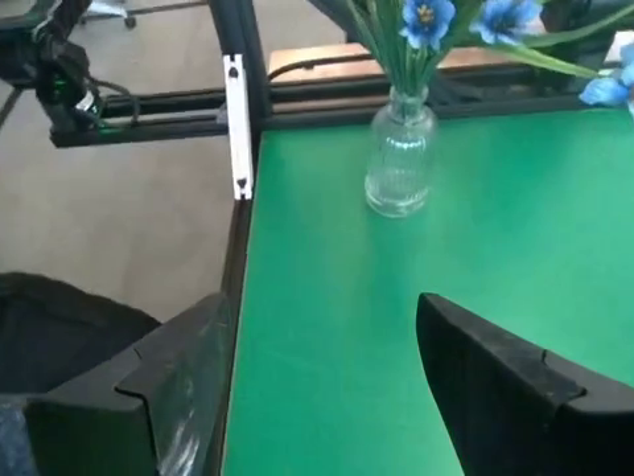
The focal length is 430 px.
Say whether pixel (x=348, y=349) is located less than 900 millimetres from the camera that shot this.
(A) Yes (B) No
A
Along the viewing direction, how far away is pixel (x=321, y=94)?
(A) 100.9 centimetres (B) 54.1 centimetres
B
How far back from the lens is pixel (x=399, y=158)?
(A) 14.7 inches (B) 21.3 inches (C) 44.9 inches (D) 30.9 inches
A
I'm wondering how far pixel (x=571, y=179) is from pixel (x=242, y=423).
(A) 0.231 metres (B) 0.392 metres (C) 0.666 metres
B
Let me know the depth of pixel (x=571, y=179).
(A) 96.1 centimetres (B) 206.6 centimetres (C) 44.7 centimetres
C
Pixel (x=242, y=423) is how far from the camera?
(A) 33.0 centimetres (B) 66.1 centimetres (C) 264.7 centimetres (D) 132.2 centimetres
A
